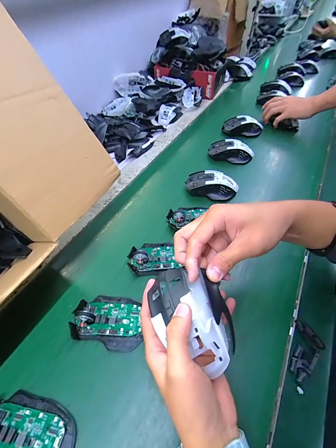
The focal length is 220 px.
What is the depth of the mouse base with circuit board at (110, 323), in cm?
32.9
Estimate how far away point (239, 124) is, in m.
0.653
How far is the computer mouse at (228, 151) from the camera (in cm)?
59.4
